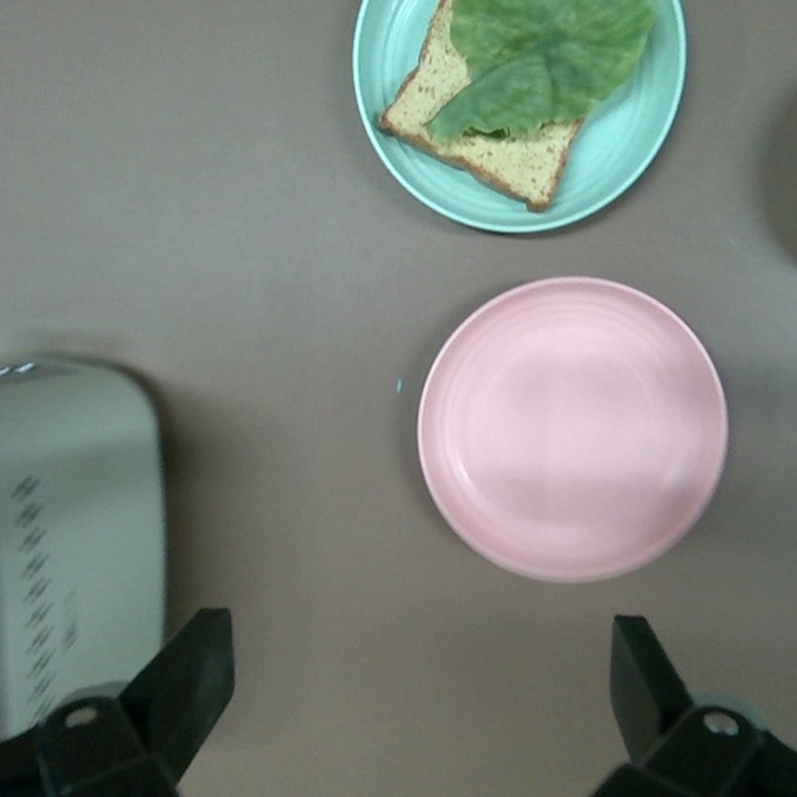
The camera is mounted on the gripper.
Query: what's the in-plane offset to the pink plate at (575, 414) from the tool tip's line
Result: 86 mm right / 32 mm up.
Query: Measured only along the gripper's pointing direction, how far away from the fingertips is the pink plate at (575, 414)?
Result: Approx. 279 mm.
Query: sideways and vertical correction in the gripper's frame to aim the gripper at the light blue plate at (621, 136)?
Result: 109 mm right / 209 mm up.
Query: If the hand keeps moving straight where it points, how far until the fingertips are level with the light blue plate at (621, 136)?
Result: Approx. 258 mm.
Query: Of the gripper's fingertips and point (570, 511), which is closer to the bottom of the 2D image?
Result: The gripper's fingertips.
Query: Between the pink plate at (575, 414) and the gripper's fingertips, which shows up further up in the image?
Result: The pink plate at (575, 414).
